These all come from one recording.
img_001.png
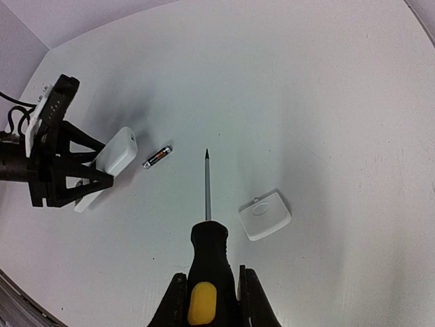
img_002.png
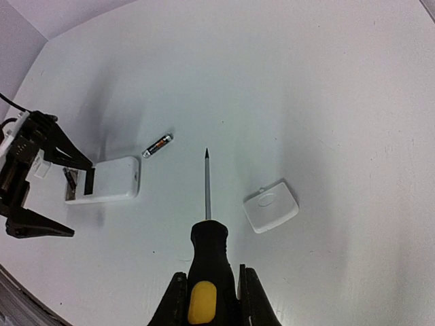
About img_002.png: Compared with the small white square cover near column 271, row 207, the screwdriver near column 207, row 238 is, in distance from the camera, closer.
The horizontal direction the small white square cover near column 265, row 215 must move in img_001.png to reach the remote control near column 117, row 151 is left.
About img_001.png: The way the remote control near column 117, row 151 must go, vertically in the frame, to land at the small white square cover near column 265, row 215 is down.
